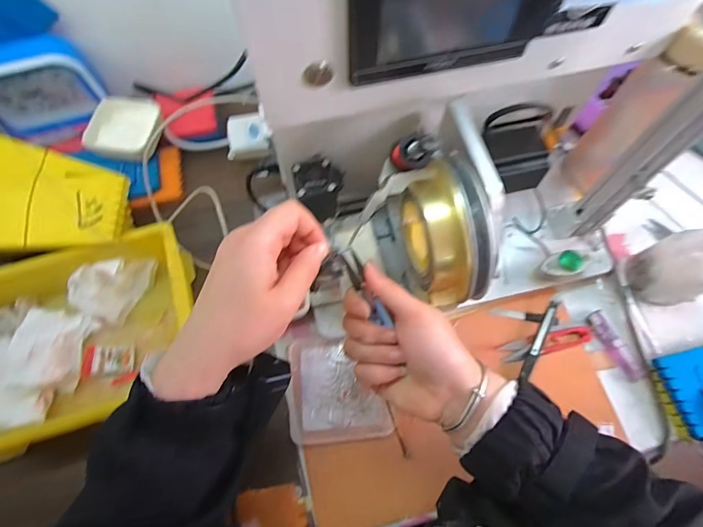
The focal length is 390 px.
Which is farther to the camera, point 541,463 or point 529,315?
point 529,315

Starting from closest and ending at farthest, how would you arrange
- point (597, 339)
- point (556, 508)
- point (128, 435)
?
point (128, 435) < point (556, 508) < point (597, 339)

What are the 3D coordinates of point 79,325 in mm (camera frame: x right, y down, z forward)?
(-300, 68, 433)

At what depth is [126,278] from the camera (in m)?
0.444

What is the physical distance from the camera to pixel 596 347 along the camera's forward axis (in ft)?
1.426

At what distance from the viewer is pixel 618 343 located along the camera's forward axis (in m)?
0.430

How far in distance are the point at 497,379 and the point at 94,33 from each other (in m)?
0.611

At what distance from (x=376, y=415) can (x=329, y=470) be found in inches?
2.79

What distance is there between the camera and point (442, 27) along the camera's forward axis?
1.109 feet

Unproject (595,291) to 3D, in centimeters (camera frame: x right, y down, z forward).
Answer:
(28.6, 3.2, 46.3)

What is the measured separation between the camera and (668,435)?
40.1 cm

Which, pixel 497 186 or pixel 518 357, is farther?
pixel 518 357

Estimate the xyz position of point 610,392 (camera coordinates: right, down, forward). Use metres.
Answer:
(0.276, 0.138, 0.421)

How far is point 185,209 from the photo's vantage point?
1.561ft

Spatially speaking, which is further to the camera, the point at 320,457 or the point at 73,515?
the point at 320,457

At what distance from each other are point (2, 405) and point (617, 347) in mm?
630

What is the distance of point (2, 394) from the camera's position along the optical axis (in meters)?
0.377

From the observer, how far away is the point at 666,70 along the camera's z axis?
1.181ft

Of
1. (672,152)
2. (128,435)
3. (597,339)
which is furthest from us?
(597,339)

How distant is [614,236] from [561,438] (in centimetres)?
31.7

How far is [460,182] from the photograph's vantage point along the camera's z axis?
28.0 cm

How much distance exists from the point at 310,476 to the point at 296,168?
0.311 metres

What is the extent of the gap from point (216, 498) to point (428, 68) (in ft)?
1.174
